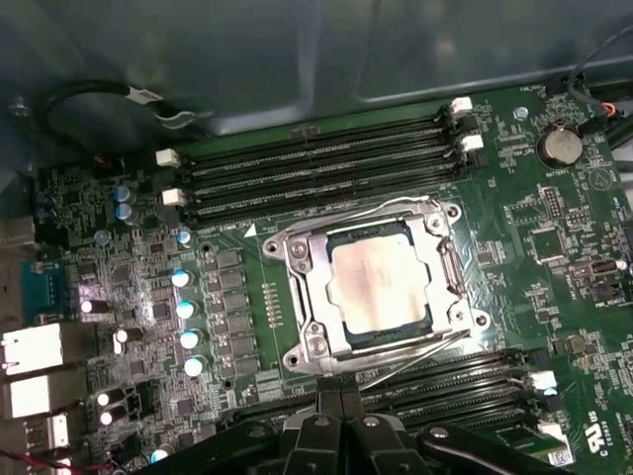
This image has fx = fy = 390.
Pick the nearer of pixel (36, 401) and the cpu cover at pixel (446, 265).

Pixel (36, 401)

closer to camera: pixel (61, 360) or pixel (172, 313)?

Pixel (61, 360)

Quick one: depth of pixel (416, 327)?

Approx. 7.4 in

